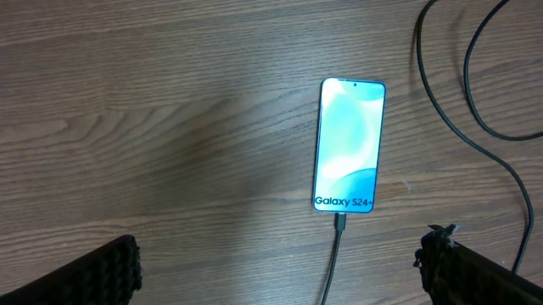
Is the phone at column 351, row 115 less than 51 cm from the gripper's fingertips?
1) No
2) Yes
2
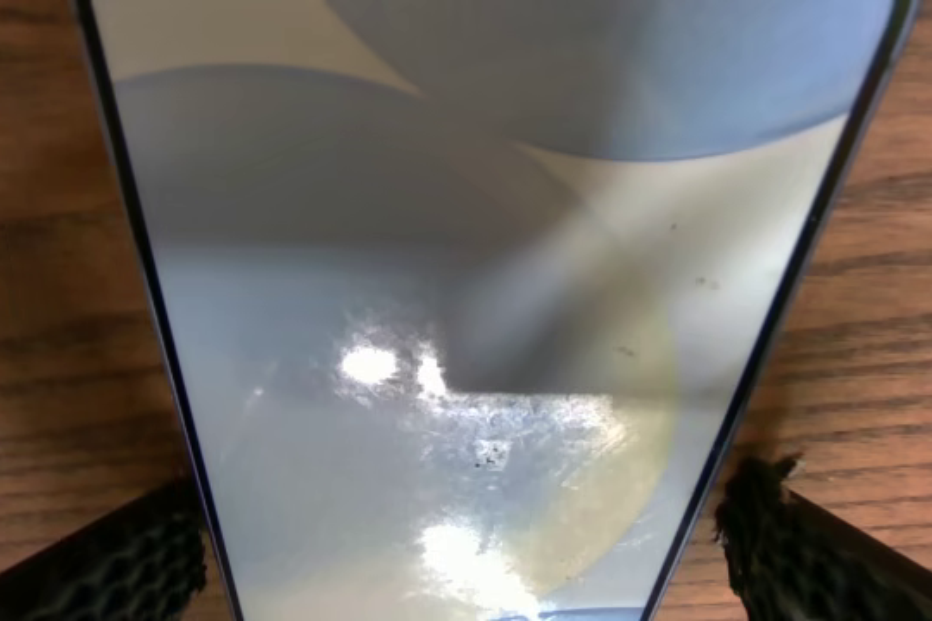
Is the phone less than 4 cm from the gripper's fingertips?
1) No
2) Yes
1
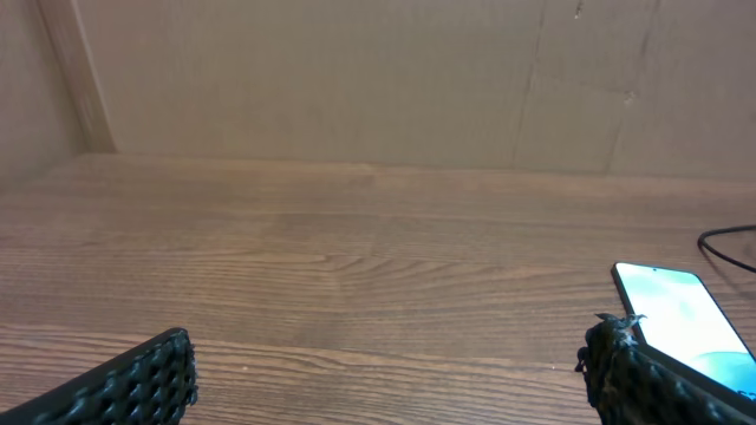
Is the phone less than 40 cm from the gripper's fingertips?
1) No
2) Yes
2
